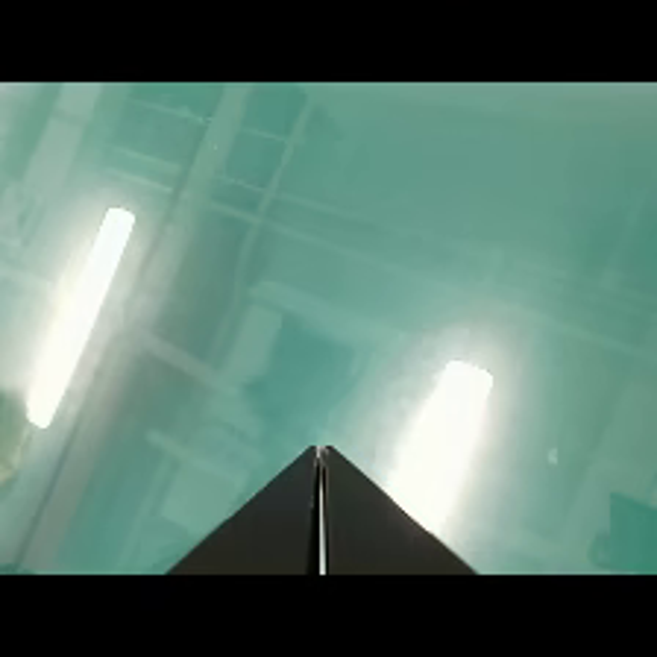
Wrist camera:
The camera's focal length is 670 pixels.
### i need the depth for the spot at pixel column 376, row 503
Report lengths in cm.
The spot at pixel column 376, row 503 sits about 13.4 cm away.

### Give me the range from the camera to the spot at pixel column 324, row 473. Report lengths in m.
0.148 m, roughly.

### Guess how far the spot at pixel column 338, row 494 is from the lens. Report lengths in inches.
5.5 in.

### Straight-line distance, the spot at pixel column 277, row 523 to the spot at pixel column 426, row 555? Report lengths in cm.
My estimate is 2.7 cm.

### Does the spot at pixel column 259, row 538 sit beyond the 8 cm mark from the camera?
Yep

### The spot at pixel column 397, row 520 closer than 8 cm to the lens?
Nope

